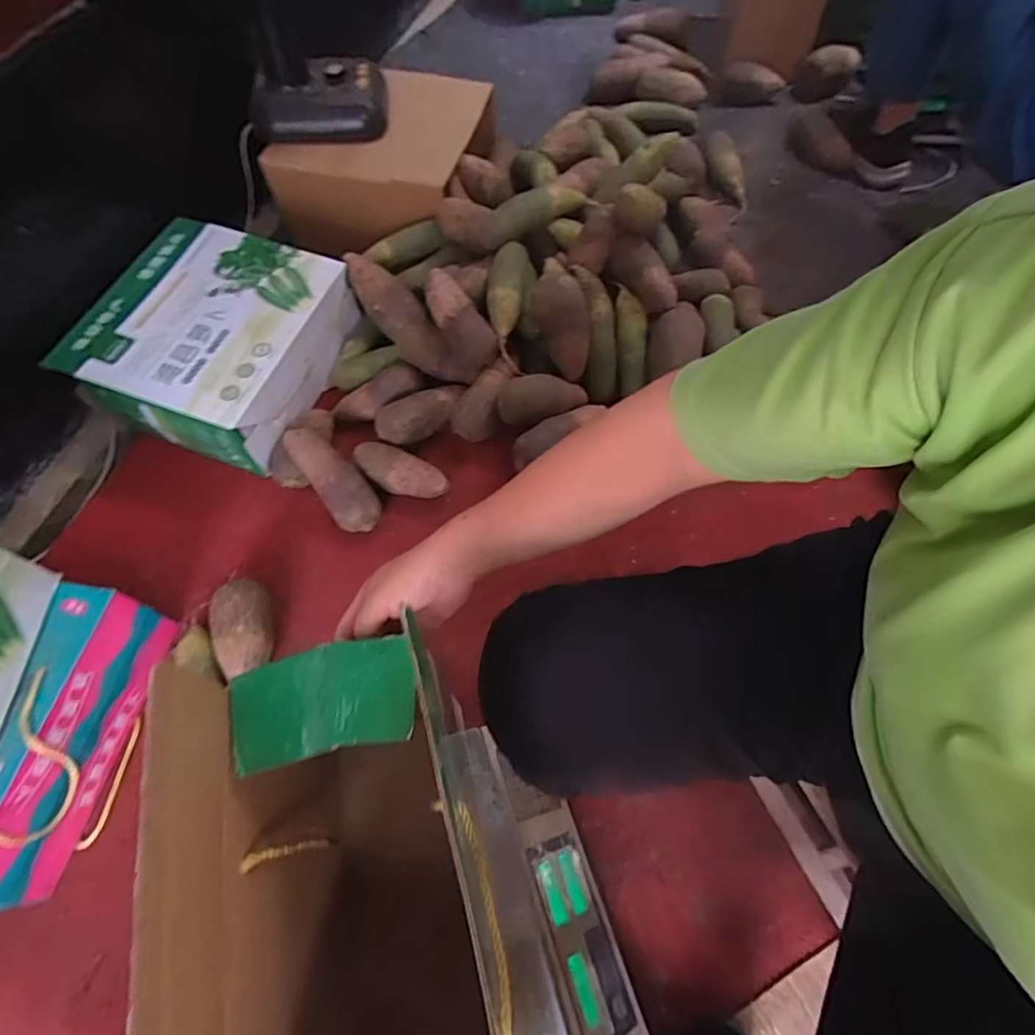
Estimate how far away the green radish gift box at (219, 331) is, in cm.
93.1
